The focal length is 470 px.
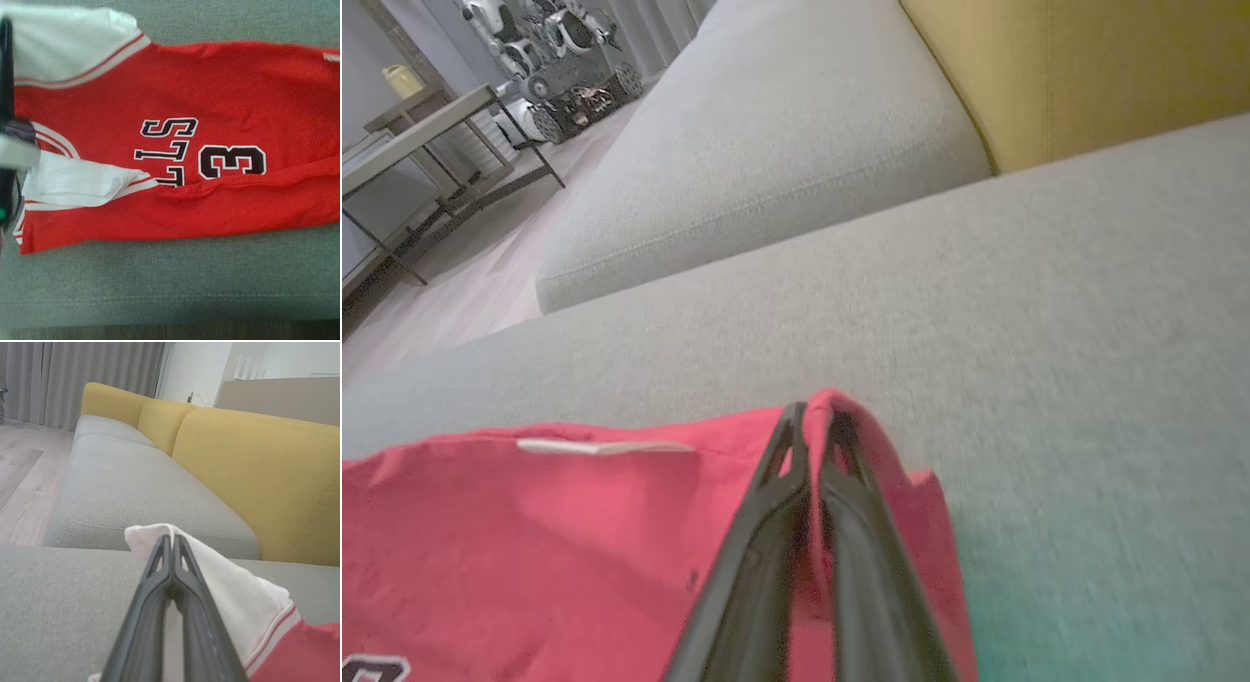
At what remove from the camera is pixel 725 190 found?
51.4cm

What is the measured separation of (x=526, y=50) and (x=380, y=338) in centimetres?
222.0

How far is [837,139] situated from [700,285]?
25.3 cm

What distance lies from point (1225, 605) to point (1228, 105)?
0.41 meters

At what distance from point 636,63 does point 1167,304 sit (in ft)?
12.62

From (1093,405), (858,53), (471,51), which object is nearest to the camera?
(1093,405)

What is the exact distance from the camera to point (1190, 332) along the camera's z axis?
0.16m

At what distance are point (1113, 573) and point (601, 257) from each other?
0.55 meters

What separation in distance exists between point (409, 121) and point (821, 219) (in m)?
2.86

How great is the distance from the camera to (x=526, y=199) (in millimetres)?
2290

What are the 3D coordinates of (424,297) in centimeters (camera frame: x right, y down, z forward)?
(-146.4, -17.3, 186.4)

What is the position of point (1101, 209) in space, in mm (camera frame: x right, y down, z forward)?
(153, -65, 232)

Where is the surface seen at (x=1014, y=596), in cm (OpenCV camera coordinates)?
(6.2, 7.3, 12.5)

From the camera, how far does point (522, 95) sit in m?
2.97

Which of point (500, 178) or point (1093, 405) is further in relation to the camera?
point (500, 178)

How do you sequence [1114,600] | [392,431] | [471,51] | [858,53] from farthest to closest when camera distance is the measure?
[471,51]
[858,53]
[392,431]
[1114,600]

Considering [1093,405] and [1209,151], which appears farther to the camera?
[1209,151]

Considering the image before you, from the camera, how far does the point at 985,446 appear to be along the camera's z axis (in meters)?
0.16

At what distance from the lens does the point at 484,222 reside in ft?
7.58

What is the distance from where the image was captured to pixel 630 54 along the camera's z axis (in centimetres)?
317.7

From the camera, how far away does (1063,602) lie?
0.12m

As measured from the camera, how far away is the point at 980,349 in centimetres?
19.1

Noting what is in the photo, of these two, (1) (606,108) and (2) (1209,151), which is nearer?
(2) (1209,151)
